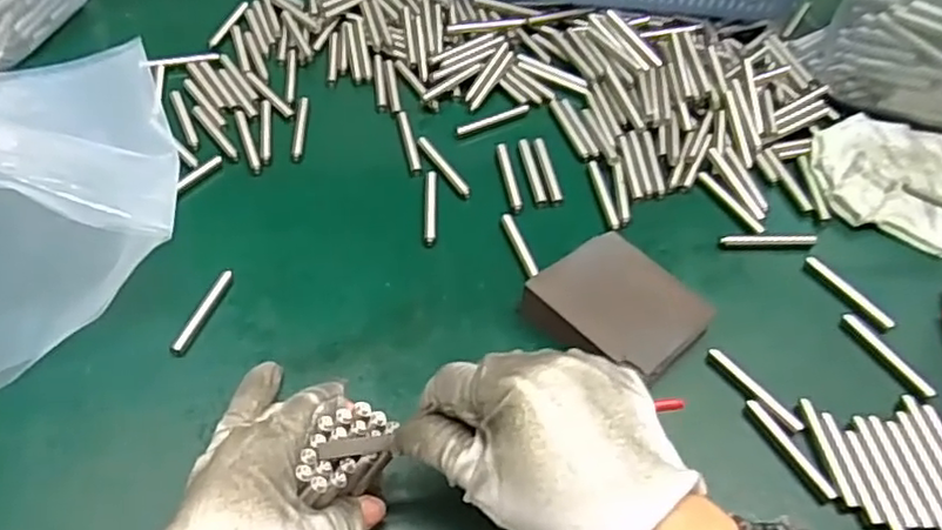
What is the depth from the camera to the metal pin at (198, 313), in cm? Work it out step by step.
Edge pixels: (231, 270), (173, 355)
Physical span across the view ≈ 5.8 cm
Span in pixels = sqrt((231 - 173)^2 + (355 - 270)^2) = 103 px
Focal length ≈ 730 px
Distance from the camera = focal length * physical span / span in pixels = 730 * 5.8 / 103 = 41.1 cm
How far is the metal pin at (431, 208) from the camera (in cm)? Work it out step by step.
Edge pixels: (430, 170), (429, 246)
Physical span across the view ≈ 4.8 cm
Span in pixels = sqrt((430 - 429)^2 + (246 - 170)^2) = 76 px
Distance from the camera = focal length * physical span / span in pixels = 730 * 4.8 / 76 = 46.1 cm
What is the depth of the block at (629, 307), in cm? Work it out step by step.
Edge pixels: (554, 262), (679, 357)
Physical span across the view ≈ 8.6 cm
Span in pixels = sqrt((679 - 554)^2 + (357 - 262)^2) = 157 px
Distance from the camera = focal length * physical span / span in pixels = 730 * 8.6 / 157 = 40.0 cm
